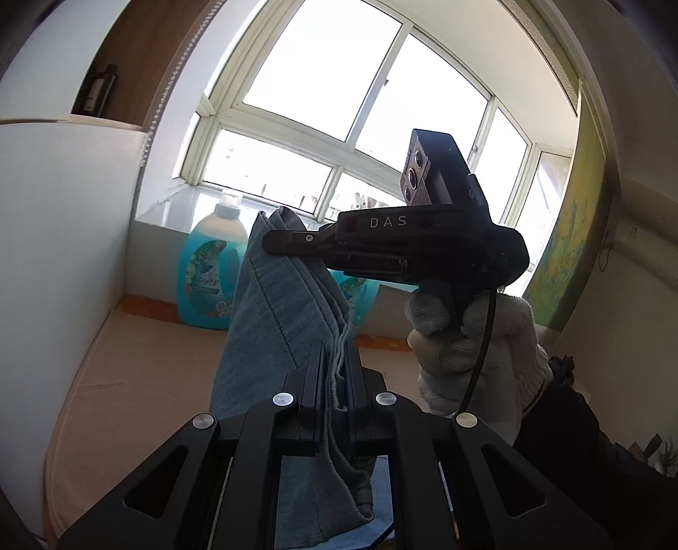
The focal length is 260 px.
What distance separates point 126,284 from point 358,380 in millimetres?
657

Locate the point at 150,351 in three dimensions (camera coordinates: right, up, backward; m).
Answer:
(-0.326, -0.123, -0.370)

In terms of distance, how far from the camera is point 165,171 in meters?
0.59

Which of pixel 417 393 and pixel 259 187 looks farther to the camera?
pixel 259 187

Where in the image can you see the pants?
(271, 313)

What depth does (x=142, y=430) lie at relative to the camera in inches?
9.21

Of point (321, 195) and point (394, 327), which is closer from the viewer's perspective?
point (394, 327)

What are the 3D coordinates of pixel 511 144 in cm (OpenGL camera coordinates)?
(141.5, 110.7, -150.5)

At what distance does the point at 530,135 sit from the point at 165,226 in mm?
2421

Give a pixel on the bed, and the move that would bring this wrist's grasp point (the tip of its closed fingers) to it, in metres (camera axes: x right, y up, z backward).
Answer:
(127, 381), offset (-0.317, -0.118, -0.158)

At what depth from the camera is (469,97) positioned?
48.57 inches

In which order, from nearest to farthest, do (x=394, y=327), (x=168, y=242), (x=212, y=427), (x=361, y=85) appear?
1. (x=212, y=427)
2. (x=168, y=242)
3. (x=394, y=327)
4. (x=361, y=85)

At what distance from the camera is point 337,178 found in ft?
4.18

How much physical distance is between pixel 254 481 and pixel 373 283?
607mm

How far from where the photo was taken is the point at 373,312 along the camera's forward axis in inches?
30.36

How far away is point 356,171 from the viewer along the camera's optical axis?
1.28m

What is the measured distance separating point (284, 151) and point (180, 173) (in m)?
0.52

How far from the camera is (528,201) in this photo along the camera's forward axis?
1.84 metres

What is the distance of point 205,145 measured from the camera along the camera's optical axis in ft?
3.19
